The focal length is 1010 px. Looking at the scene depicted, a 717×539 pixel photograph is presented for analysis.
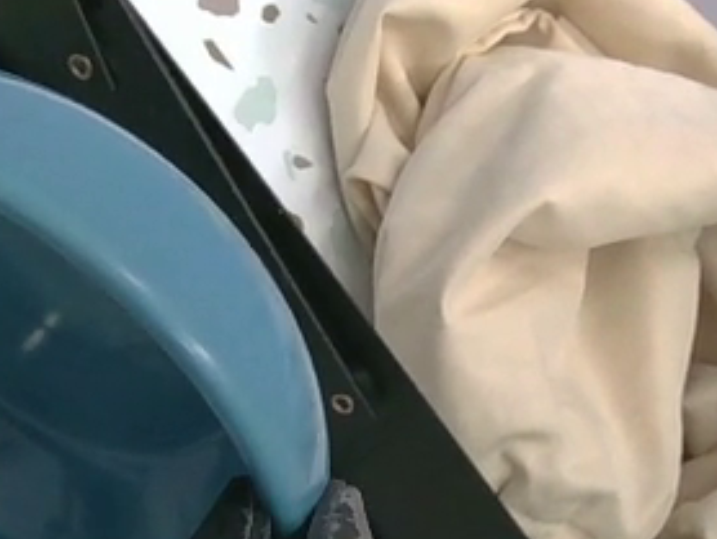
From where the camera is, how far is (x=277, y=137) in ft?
1.107

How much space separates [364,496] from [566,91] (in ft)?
0.450

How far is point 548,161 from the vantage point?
0.281m

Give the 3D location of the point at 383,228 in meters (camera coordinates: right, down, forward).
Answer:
(0.007, -0.012, 0.307)

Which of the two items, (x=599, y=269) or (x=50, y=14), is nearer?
(x=50, y=14)

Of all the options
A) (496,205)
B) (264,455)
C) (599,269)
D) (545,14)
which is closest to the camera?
(264,455)

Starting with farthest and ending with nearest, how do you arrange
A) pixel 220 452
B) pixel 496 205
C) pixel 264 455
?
pixel 496 205, pixel 220 452, pixel 264 455

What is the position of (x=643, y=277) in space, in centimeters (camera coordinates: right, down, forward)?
(9.3, 0.3, 33.1)

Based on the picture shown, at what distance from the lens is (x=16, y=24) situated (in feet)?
0.735

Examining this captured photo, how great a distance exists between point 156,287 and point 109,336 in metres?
0.061

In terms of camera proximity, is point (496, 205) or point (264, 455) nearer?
point (264, 455)

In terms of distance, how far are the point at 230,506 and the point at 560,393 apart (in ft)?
0.582

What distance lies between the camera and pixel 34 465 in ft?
0.597

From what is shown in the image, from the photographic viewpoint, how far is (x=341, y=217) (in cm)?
34.6

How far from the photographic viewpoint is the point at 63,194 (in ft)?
0.369

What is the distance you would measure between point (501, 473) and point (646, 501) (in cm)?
5.3

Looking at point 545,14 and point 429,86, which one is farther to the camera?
point 545,14

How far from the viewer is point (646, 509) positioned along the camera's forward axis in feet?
0.980

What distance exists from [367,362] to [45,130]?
0.133 m

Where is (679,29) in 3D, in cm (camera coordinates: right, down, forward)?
(11.7, -8.7, 37.3)

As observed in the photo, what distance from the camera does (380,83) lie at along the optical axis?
13.53 inches

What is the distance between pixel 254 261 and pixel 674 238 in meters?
0.240

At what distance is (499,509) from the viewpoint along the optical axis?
0.254 m
